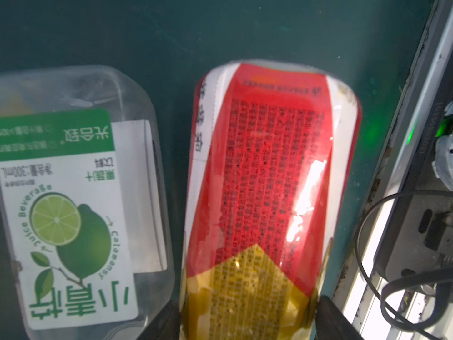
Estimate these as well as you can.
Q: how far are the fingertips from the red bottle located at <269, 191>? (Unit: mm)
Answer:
around 55 mm
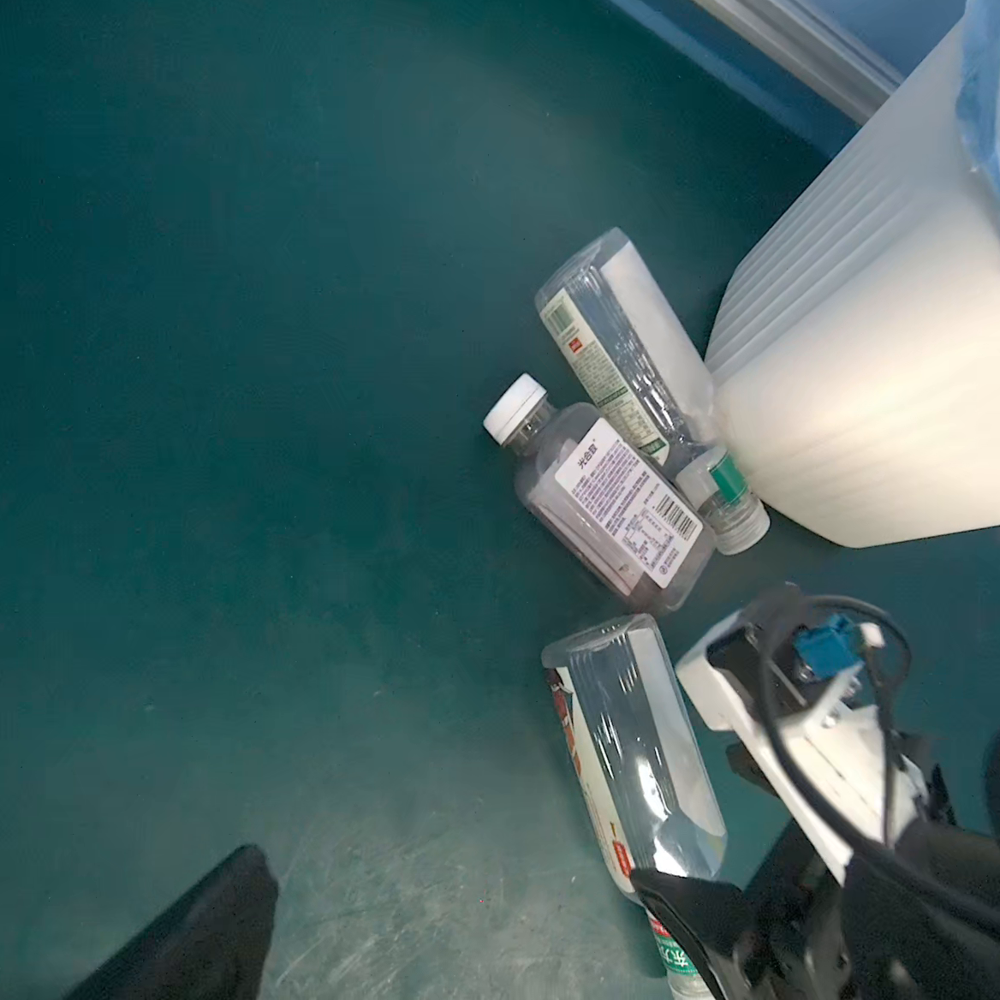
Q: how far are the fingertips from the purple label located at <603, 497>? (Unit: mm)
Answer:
around 252 mm
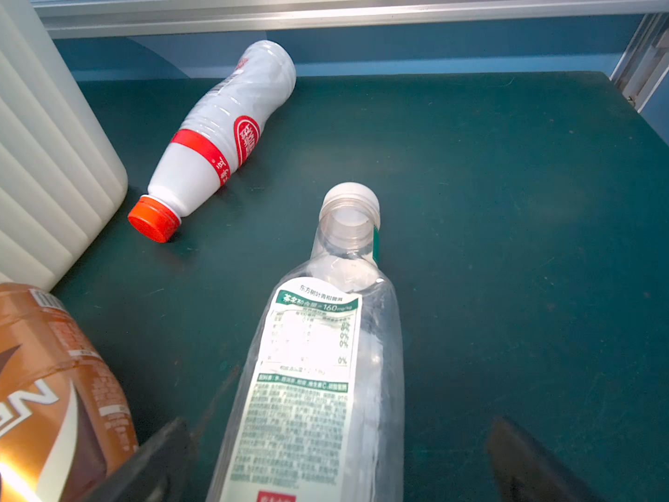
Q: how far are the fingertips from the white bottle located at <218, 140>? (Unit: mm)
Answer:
around 224 mm
